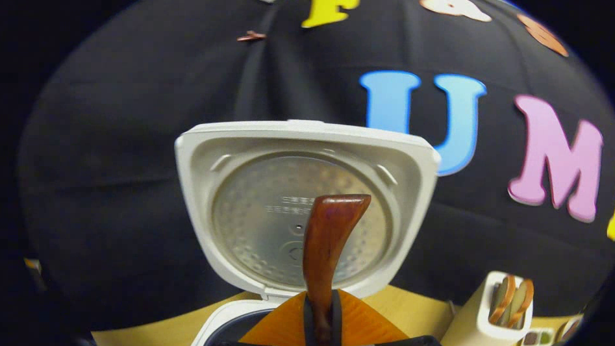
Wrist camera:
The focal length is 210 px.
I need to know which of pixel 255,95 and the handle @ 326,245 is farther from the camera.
That would be pixel 255,95.
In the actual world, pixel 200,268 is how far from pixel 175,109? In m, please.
roughly 0.808 meters
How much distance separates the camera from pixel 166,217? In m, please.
Somewhere near 0.692 meters.
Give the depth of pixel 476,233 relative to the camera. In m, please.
About 0.384 meters.
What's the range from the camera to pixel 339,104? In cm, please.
Somewhere near 54.0 centimeters.
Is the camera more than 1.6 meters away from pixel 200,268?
No.
